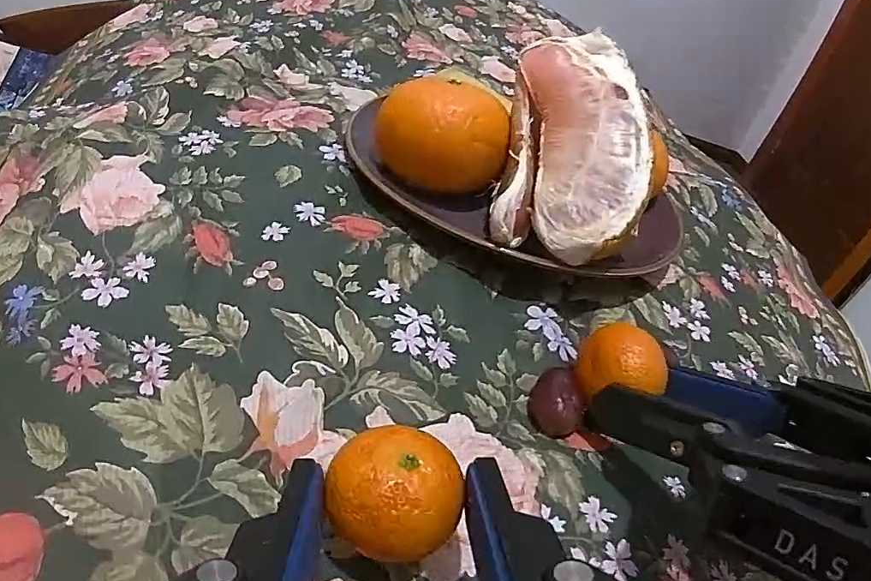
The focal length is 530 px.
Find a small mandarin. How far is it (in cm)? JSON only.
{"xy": [393, 494], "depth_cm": 11.1}
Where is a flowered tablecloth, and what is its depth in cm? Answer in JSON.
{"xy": [70, 388], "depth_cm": 12.8}
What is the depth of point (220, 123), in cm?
25.3
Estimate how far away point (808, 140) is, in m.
1.559
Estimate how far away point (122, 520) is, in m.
0.112
